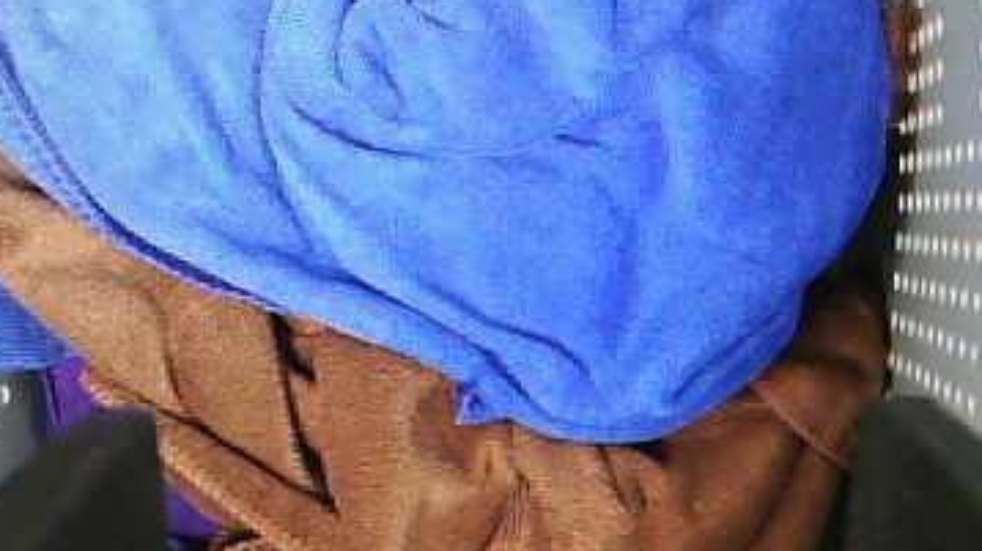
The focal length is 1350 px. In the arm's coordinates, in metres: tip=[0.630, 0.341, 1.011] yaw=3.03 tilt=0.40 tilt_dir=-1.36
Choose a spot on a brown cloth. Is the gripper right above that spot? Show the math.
Brown cloth: pixel (448, 546)
Spot straight below the gripper: (596, 286)
Offset right in the picture ≈ -0.034 m
Offset up in the picture ≈ -0.062 m
Picture right, in the arm's axes = (cos(yaw), sin(yaw)) = (cos(3.03), sin(3.03)) = (-0.994, 0.111)
Picture up, in the arm's axes = (-sin(yaw), cos(yaw)) = (-0.111, -0.994)
Move = offset right * picture right + offset up * picture up = -0.034 * (-0.994, 0.111) + (-0.062) * (-0.111, -0.994) = (0.041, 0.058) m
Target = tip + move = (0.630, 0.341) + (0.041, 0.058) = (0.671, 0.399) m
Length of the move = sqrt(0.041^2 + 0.058^2) = 0.071 m
Lined up (within 0.02 m)? 0.071 >= 0.02, so no
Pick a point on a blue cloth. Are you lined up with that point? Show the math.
Blue cloth: pixel (547, 138)
Spot straight below the gripper: (596, 286)
Offset right in the picture ≈ -0.013 m
Offset up in the picture ≈ 0.037 m
Picture right, in the arm's axes = (cos(yaw), sin(yaw)) = (cos(3.03), sin(3.03)) = (-0.994, 0.111)
Picture up, in the arm's axes = (-sin(yaw), cos(yaw)) = (-0.111, -0.994)
Move = offset right * picture right + offset up * picture up = -0.013 * (-0.994, 0.111) + 0.037 * (-0.111, -0.994) = (0.009, -0.038) m
Target = tip + move = (0.630, 0.341) + (0.009, -0.038) = (0.639, 0.303) m
Length of the move = sqrt(0.009^2 + (-0.038)^2) = 0.039 m
Lined up (within 0.02 m)? 0.039 >= 0.02, so no
